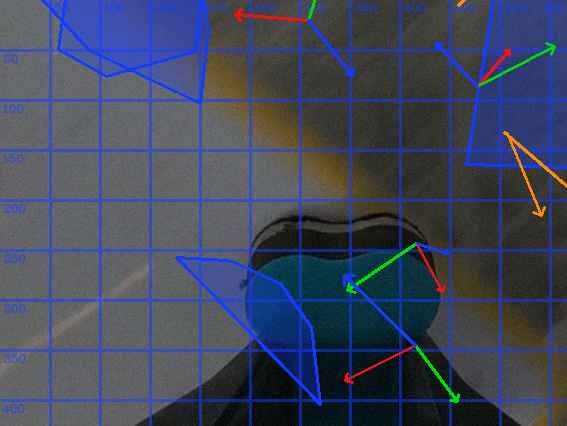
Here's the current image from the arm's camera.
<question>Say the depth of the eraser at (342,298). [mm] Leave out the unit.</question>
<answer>118</answer>
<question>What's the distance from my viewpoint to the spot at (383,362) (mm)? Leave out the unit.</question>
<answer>121</answer>
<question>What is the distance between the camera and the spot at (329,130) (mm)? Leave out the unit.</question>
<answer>219</answer>
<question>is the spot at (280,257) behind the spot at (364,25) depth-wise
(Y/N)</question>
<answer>N</answer>
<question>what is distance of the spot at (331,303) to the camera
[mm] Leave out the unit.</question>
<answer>119</answer>
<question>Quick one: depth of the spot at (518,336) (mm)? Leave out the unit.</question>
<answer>190</answer>
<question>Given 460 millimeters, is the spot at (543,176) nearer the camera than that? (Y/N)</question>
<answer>Y</answer>
